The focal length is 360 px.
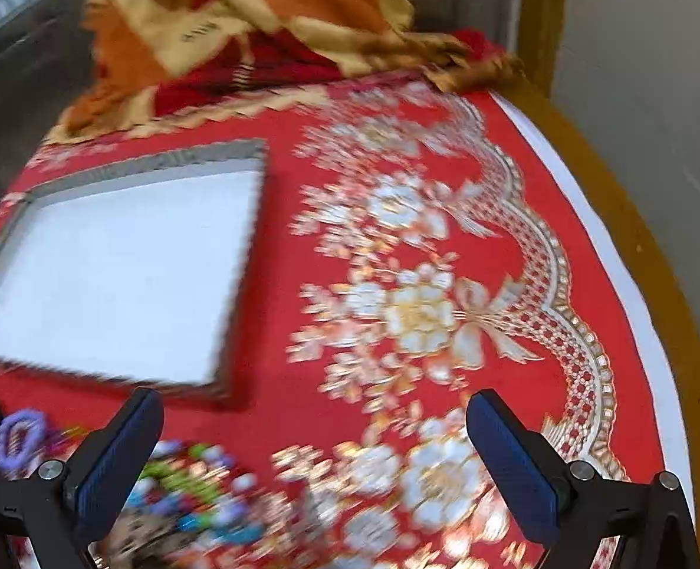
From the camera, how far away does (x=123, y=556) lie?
0.428 ft

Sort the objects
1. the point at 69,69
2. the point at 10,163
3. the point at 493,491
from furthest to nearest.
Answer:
the point at 10,163 → the point at 69,69 → the point at 493,491

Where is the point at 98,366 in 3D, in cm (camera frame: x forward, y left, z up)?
(21.9, 18.6, -6.2)

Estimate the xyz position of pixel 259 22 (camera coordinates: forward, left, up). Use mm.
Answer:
(417, 119, 384)

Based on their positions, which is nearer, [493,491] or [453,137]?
[493,491]

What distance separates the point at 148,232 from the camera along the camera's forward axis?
0.294m

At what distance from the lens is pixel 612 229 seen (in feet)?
0.912

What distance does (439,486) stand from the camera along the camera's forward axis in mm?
178

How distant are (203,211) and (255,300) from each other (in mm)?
113

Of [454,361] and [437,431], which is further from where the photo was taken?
[454,361]

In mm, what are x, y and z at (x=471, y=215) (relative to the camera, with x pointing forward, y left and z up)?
(293, -104, 58)

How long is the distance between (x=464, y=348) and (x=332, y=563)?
0.504 ft

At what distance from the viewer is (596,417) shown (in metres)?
0.190

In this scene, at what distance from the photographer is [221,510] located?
162 mm

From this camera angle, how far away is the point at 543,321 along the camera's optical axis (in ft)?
0.766

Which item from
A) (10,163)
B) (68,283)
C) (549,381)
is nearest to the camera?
(549,381)

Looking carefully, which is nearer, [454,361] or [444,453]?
[444,453]

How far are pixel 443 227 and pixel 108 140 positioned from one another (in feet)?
1.559

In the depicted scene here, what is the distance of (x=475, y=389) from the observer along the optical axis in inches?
8.28

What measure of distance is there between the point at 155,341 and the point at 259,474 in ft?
0.397

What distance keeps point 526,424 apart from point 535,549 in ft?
0.263

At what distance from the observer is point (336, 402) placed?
210 mm

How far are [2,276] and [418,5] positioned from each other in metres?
0.840
